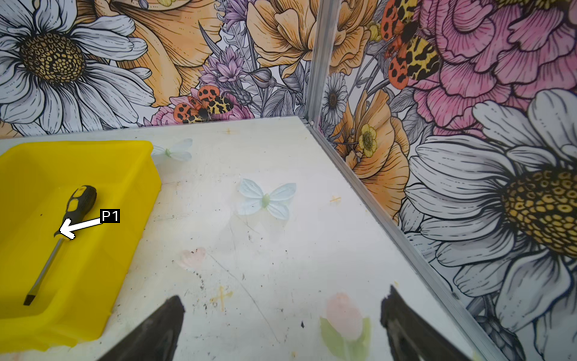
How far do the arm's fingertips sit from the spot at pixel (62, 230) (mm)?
319
